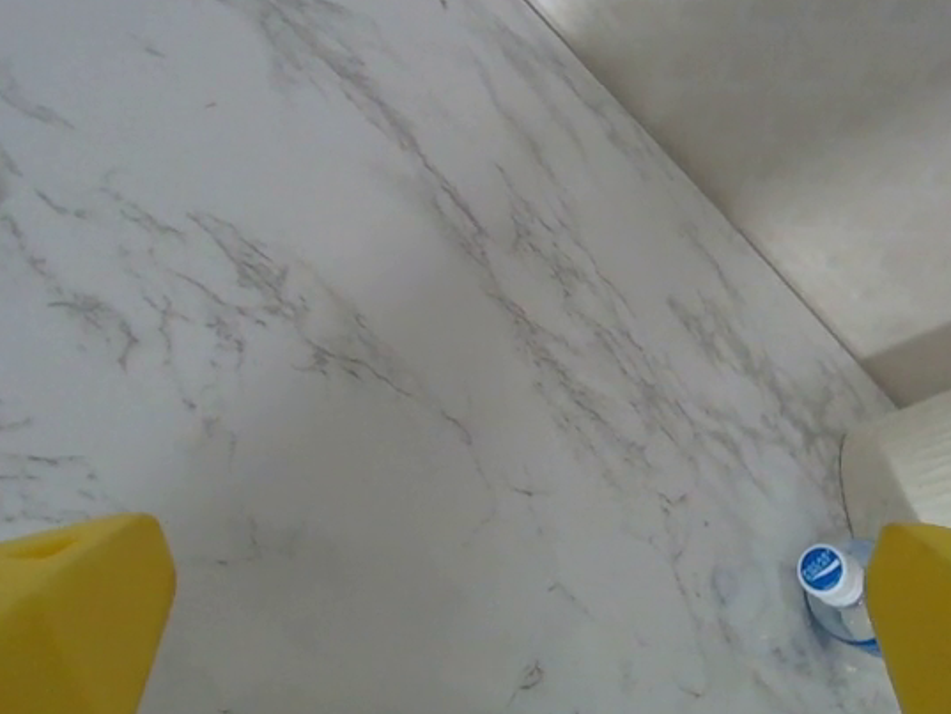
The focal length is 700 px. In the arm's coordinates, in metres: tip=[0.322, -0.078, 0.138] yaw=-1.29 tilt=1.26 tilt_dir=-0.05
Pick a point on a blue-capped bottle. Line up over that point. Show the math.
Blue-capped bottle: pixel (835, 580)
Spot straight below the gripper: (148, 663)
Gap right in the picture ≈ 0.336 m
Gap up in the picture ≈ 0.083 m
Picture right, in the arm's axes = (cos(yaw), sin(yaw)) = (cos(-1.29), sin(-1.29)) = (0.277, -0.961)
Picture up, in the arm's axes = (-sin(yaw), cos(yaw)) = (0.961, 0.277)
Move = gap right × picture right + gap up × picture up = 0.336 × (0.277, -0.961) + 0.083 × (0.961, 0.277) = (0.173, -0.300) m
New position = tip + move = (0.322, -0.078) + (0.173, -0.300) = (0.495, -0.378) m
Distance to move = √(0.173² + (-0.300)²) = 0.346 m
Already lined up (within 0.02 m)? 0.346 ≥ 0.02, so no
